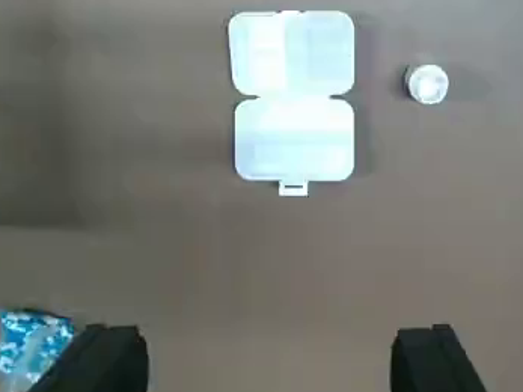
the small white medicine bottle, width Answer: 38 mm
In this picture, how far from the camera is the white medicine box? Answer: 533 mm
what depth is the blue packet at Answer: 608 mm
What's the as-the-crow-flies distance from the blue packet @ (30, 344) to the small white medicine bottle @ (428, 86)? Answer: 483 mm
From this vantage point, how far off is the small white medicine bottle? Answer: 484 mm
